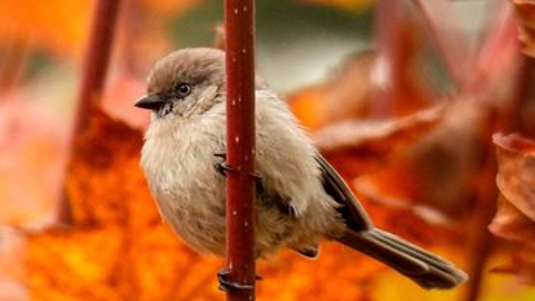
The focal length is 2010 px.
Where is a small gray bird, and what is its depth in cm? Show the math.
Pixel: (275, 169)
Edges: (136, 101), (454, 286)
Apparent span = √((454 - 136)² + (286 - 101)²) = 368 px
True span ≈ 9.0 cm
Depth = focal length × true span / apparent span = 2010 × 9.0 / 368 = 49.2 cm
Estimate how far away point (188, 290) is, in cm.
47.6
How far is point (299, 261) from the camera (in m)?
0.48
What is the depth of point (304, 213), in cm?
48.9
